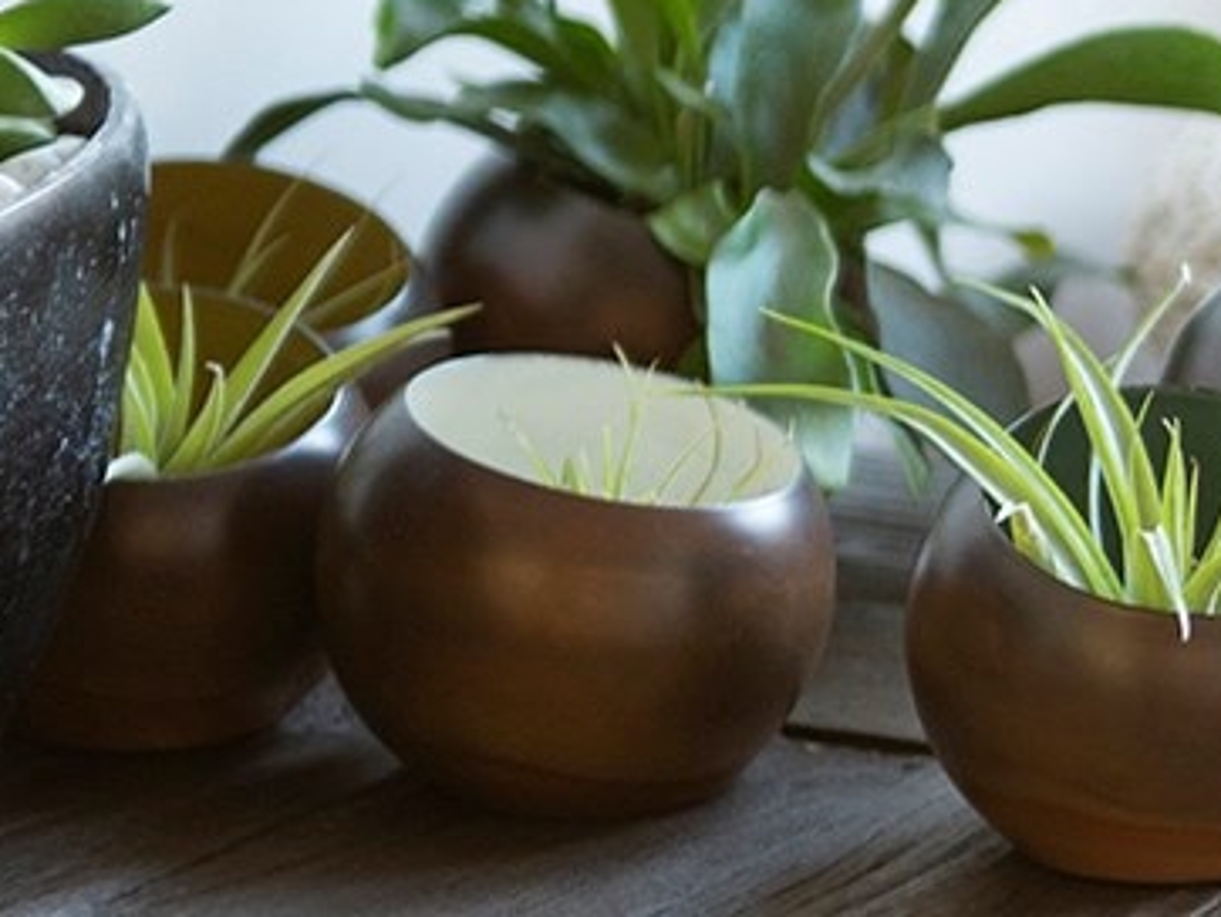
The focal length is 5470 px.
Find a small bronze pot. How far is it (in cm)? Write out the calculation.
Pixel: (571, 584)
Opposite edges: (328, 544), (828, 625)
Size in the image = √((828 - 328)² + (625 - 544)²) = 507 px
Real size ≈ 8.9 cm
Depth = focal length · real size / size in the image = 5470 · 8.9 / 507 = 96.0 cm
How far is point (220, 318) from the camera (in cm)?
106.3
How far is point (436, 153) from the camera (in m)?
1.248
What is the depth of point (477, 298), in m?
1.115
